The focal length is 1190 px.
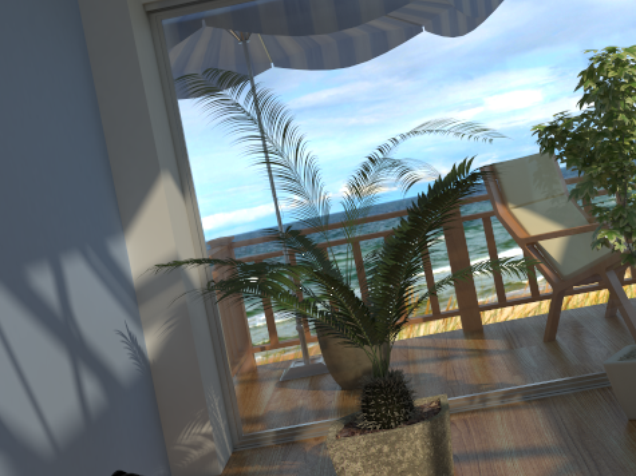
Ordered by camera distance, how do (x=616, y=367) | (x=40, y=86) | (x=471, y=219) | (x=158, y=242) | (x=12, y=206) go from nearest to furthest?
(x=12, y=206)
(x=40, y=86)
(x=616, y=367)
(x=158, y=242)
(x=471, y=219)

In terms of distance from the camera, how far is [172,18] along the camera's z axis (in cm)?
519

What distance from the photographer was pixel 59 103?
4247mm

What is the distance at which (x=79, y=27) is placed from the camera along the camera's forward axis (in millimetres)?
4739

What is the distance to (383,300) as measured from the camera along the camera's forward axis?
4.15 meters

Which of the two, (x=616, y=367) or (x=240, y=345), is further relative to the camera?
(x=240, y=345)

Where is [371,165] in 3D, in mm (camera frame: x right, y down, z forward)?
(234, -320, 5188)

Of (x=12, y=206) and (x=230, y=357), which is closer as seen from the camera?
(x=12, y=206)

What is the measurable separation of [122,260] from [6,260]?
1.36 metres

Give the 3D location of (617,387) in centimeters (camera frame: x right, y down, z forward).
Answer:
(112, 56, 452)

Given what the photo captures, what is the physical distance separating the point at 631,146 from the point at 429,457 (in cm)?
140

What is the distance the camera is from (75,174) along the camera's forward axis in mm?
4295

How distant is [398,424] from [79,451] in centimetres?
112

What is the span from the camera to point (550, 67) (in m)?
5.10

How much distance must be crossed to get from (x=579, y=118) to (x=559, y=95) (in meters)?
0.46

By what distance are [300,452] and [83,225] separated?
1.43m

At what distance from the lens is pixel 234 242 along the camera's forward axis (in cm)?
526

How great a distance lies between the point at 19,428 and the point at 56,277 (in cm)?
70

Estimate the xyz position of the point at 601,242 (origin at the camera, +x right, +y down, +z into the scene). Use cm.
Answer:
(107, 2, 450)

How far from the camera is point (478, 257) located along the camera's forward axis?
519 cm

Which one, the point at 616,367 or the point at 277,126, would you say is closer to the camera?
the point at 616,367

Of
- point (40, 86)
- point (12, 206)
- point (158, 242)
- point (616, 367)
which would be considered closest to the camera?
point (12, 206)

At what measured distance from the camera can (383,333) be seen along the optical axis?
4.33 m
